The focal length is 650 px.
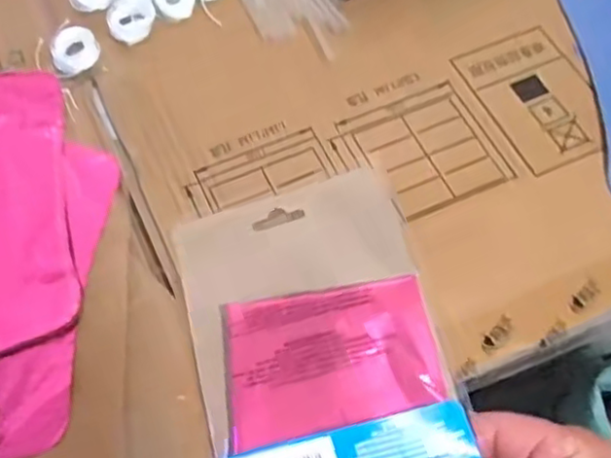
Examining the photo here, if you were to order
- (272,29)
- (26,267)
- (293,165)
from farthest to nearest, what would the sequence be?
(272,29), (293,165), (26,267)

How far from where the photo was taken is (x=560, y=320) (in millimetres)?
343

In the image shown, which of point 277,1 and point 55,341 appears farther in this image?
point 277,1

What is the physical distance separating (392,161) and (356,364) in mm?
127

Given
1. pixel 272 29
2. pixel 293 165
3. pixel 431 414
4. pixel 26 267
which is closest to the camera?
pixel 431 414

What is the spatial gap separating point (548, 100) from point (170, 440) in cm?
28.8

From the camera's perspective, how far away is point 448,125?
1.279ft

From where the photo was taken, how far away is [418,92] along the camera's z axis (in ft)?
1.308

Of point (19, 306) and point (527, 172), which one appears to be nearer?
point (19, 306)

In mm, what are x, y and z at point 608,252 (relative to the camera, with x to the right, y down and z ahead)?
(156, 12, 362)

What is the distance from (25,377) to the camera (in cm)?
29.9

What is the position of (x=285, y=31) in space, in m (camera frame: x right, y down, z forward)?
(-0.013, -0.123, 0.409)

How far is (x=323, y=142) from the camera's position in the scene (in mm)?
379

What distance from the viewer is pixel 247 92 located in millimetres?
391

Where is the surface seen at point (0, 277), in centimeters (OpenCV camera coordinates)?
(-16.0, 2.5, 32.3)

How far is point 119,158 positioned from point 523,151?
0.753 ft

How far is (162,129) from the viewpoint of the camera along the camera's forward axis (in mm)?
374

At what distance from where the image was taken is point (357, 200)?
0.335 m

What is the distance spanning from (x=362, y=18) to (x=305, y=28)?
0.119 feet

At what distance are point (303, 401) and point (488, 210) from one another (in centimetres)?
14.9

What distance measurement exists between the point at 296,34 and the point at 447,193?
0.448ft

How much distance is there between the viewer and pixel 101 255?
13.21 inches

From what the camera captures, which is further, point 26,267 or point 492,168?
point 492,168
